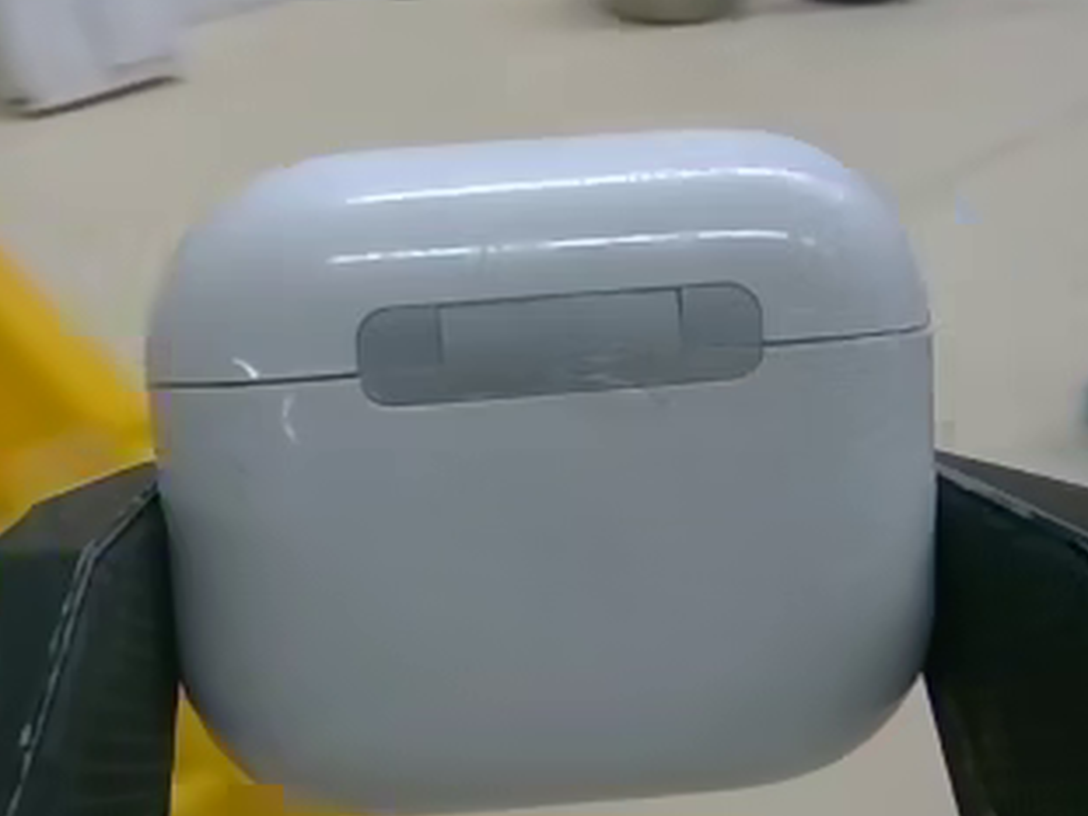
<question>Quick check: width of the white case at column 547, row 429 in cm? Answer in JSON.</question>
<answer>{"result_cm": 5.0}</answer>
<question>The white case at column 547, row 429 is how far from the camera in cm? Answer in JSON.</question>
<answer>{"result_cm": 8.7}</answer>
